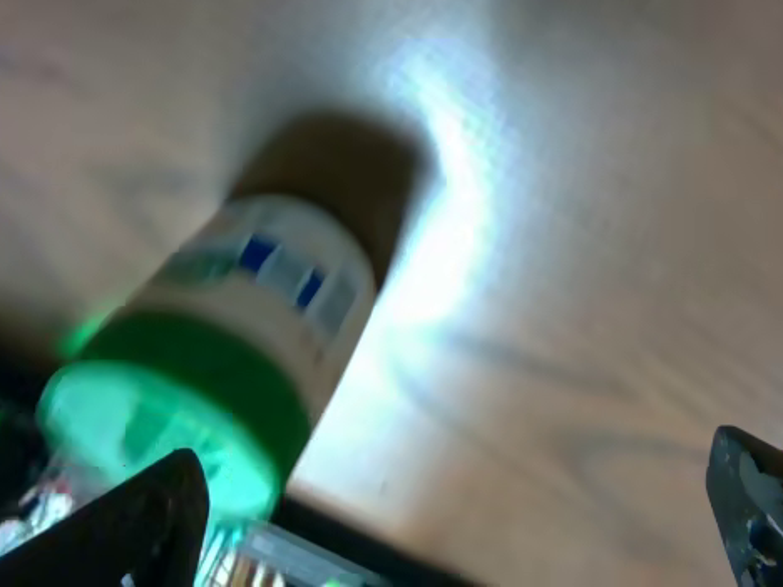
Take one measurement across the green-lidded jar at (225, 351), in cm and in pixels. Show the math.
True span ≈ 5.9 cm
Opposite edges: (128, 302), (325, 402)
Span in the image = √((325 − 128)² + (402 − 302)²) = 221 px
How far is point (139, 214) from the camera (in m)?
0.209
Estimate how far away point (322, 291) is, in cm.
16.3
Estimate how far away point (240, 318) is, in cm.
14.2
